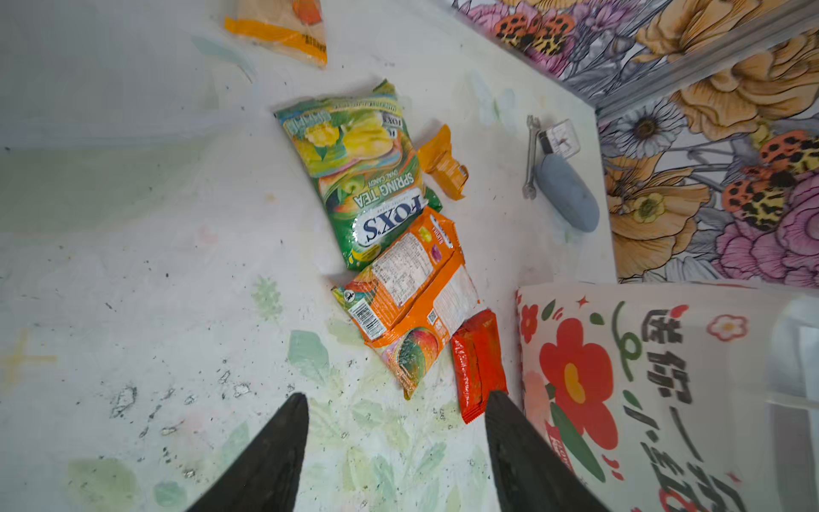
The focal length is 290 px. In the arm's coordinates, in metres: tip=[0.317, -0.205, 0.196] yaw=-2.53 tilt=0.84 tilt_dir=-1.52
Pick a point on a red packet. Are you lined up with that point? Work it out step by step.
Red packet: pixel (476, 359)
Spot straight below the gripper: (286, 353)
Error right in the image ≈ 0.208 m
Error up in the image ≈ -0.017 m
Image right, in the arm's axes = (cos(yaw), sin(yaw)) = (cos(-2.53), sin(-2.53)) = (-0.819, -0.574)
Image up, in the arm's axes = (-sin(yaw), cos(yaw)) = (0.574, -0.819)
Move = error right × image right + error up × image up = 0.208 × (-0.819, -0.574) + (-0.017) × (0.574, -0.819) = (-0.180, -0.105) m
New position = tip + move = (0.317, -0.205) + (-0.180, -0.105) = (0.137, -0.310) m
Distance to move = √((-0.180)² + (-0.105)²) = 0.208 m
Lined up (within 0.02 m)? 0.208 ≥ 0.02, so no
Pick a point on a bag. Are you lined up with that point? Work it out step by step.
Bag: pixel (621, 399)
Spot straight below the gripper: (286, 353)
Error right in the image ≈ 0.237 m
Error up in the image ≈ -0.035 m
Image right, in the arm's axes = (cos(yaw), sin(yaw)) = (cos(-2.53), sin(-2.53)) = (-0.819, -0.574)
Image up, in the arm's axes = (-sin(yaw), cos(yaw)) = (0.574, -0.819)
Move = error right × image right + error up × image up = 0.237 × (-0.819, -0.574) + (-0.035) × (0.574, -0.819) = (-0.214, -0.107) m
New position = tip + move = (0.317, -0.205) + (-0.214, -0.107) = (0.103, -0.312) m
Distance to move = √((-0.214)² + (-0.107)²) = 0.239 m
Lined up (within 0.02 m)? 0.239 ≥ 0.02, so no
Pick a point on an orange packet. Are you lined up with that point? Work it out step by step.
Orange packet: pixel (408, 299)
Spot straight below the gripper: (286, 353)
Error right in the image ≈ 0.105 m
Error up in the image ≈ 0.044 m
Image right, in the arm's axes = (cos(yaw), sin(yaw)) = (cos(-2.53), sin(-2.53)) = (-0.819, -0.574)
Image up, in the arm's axes = (-sin(yaw), cos(yaw)) = (0.574, -0.819)
Move = error right × image right + error up × image up = 0.105 × (-0.819, -0.574) + 0.044 × (0.574, -0.819) = (-0.061, -0.096) m
New position = tip + move = (0.317, -0.205) + (-0.061, -0.096) = (0.256, -0.301) m
Distance to move = √((-0.061)² + (-0.096)²) = 0.114 m
Lined up (within 0.02 m)? 0.114 ≥ 0.02, so no
